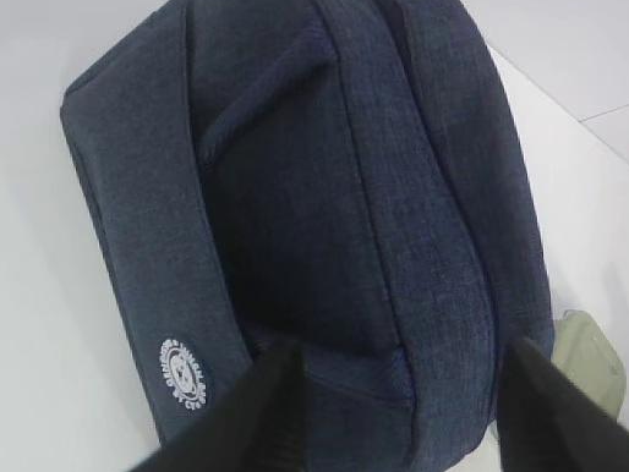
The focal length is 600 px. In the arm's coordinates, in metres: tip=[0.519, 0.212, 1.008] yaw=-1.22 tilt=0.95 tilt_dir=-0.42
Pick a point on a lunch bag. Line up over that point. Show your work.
Lunch bag: pixel (329, 218)
Going straight down, the gripper lands at: (42, 376)
Error right in the image ~ 0.032 m
Error up in the image ~ 0.052 m
Image right, in the arm's axes = (cos(yaw), sin(yaw)) = (cos(-1.22), sin(-1.22)) = (0.344, -0.939)
Image up, in the arm's axes = (-sin(yaw), cos(yaw)) = (0.939, 0.344)
Move = error right * image right + error up * image up = 0.032 * (0.344, -0.939) + 0.052 * (0.939, 0.344) = (0.060, -0.012) m
Target = tip + move = (0.519, 0.212) + (0.060, -0.012) = (0.579, 0.200) m
Length of the move = sqrt(0.060**2 + (-0.012)**2) = 0.061 m
Already lined up (within 0.02 m)? 0.061 >= 0.02, so no
